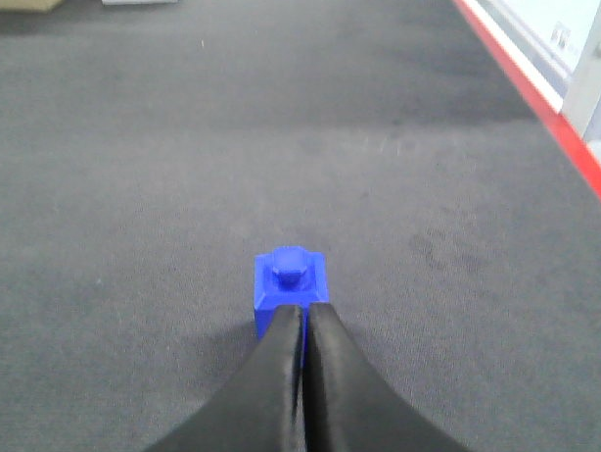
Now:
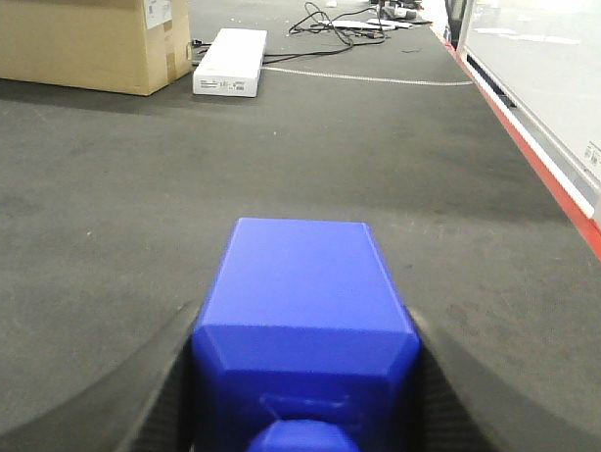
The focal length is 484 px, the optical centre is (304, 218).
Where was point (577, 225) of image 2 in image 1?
[545, 121]
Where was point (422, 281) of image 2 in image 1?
[380, 211]
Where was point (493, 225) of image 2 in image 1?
[456, 132]
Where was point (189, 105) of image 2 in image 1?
[98, 18]
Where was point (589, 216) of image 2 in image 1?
[558, 109]
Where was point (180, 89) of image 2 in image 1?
[86, 0]
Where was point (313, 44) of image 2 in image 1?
out of view
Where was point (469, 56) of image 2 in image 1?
out of view
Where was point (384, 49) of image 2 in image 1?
out of view
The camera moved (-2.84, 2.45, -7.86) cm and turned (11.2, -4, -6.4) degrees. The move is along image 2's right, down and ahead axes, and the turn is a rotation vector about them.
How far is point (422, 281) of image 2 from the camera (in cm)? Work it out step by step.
Match in image 1: (380, 211)
Lens distortion: small
Corrected for the turn = (380, 211) rotated by (-11.2, 4, 6.4) degrees = (412, 318)
Parallax in y = 318 − 281 = 37 px
Pixels from centre = 318 − 218 = 100 px
Depth = (focal length × move down − pixels from centre × move ahead) ÷ parallax = (484 × 2.45 − 100 × (-7.86)) ÷ 37 = (1185.8 − (-786)) ÷ 37 = 1971.8 ÷ 37 = 53.3 cm
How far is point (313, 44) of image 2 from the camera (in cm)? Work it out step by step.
Match in image 1: out of view, so can't triangulate
Estimated depth ≈ 168.1 cm
